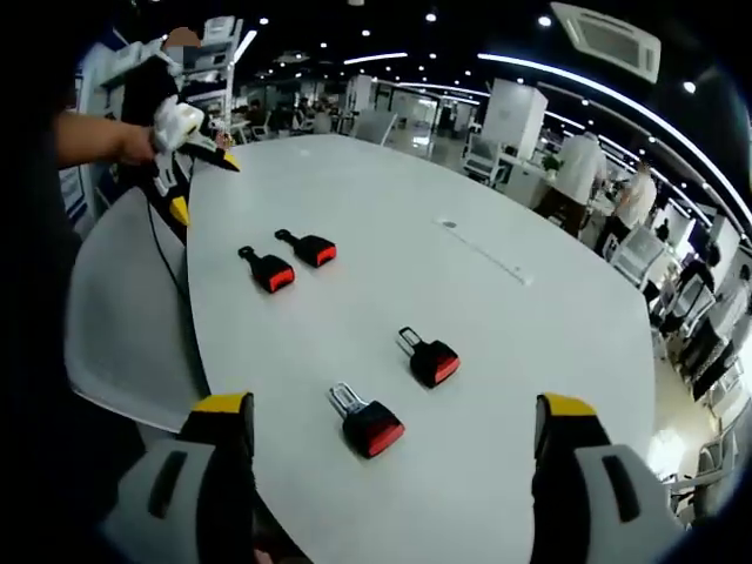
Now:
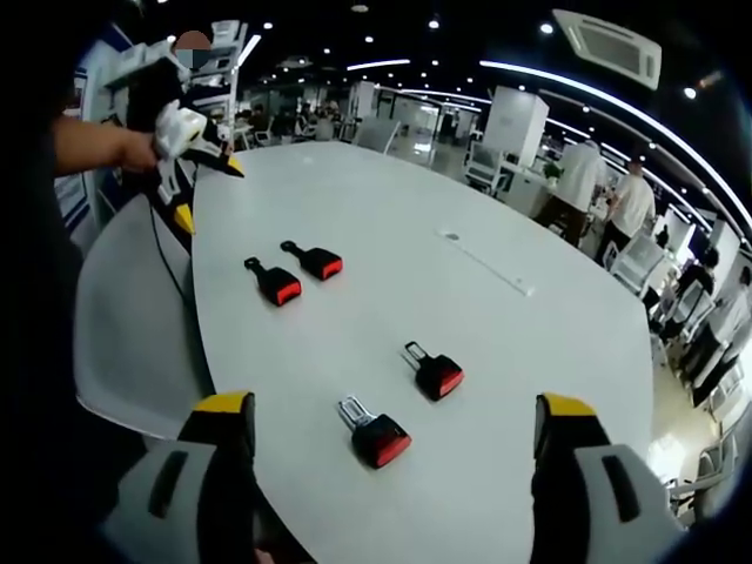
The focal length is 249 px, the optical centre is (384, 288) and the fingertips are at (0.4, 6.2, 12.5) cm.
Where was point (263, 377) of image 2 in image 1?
[256, 364]
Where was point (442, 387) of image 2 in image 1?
[437, 373]
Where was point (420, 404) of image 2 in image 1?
[414, 391]
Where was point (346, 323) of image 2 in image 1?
[339, 310]
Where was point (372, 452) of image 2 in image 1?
[364, 440]
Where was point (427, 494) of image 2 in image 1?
[421, 483]
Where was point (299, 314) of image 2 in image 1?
[292, 301]
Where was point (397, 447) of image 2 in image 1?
[390, 435]
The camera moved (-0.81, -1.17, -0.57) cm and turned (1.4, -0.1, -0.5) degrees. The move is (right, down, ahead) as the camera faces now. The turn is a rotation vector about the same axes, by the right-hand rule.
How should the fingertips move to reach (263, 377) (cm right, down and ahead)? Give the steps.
Match in image 1: (256, 364)
Lens distortion: too large to triangulate
Estimated depth ~ 26.6 cm
Right of the camera ~ -14.9 cm
Down from the camera ~ 11.0 cm
Offset = (right, down, depth) - fingertips = (-14.9, 11.0, 26.6) - (0.4, 6.2, 12.5) = (-15.3, 4.8, 14.1) cm
Between the fingers? no
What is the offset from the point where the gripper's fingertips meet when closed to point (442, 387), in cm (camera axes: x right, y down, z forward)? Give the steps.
Match in image 1: (437, 373)
Lens distortion: small
With the camera's turn undone = (437, 373) rotated by (-1.4, 0.1, 0.5) degrees = (437, 380)
Shift in y = 380 - 387 = -7 px, too small to triangulate
Estimated depth ~ 26.9 cm
Right of the camera ~ 6.7 cm
Down from the camera ~ 11.6 cm
Offset = (right, down, depth) - fingertips = (6.7, 11.6, 26.9) - (0.4, 6.2, 12.5) = (6.3, 5.4, 14.4) cm
Between the fingers? no
